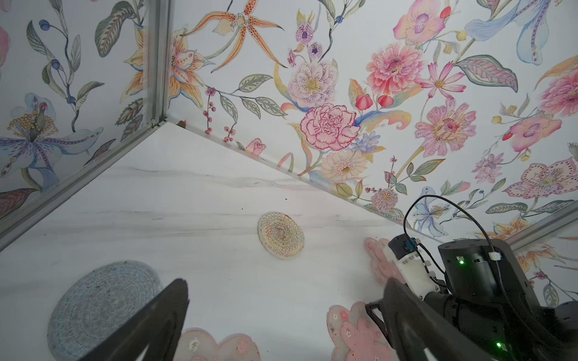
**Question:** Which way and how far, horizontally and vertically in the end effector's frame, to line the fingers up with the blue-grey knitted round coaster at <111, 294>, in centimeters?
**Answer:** left by 21.9 centimeters, then down by 15.3 centimeters

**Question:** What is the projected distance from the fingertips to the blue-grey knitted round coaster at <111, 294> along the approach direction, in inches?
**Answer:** 4.2 inches

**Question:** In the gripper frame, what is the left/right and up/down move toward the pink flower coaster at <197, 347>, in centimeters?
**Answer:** left by 11.1 centimeters, then down by 21.1 centimeters

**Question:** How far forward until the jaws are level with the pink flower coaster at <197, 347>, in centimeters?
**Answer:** 7.9 centimeters

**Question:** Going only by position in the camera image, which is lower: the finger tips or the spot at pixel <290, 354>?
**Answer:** the spot at pixel <290, 354>

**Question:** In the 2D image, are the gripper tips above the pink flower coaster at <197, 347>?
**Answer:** yes

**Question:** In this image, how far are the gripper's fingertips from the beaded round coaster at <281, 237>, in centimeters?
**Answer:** 34.1 centimeters

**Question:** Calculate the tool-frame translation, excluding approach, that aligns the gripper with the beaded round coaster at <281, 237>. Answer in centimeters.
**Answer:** left by 0.5 centimeters, then down by 21.3 centimeters

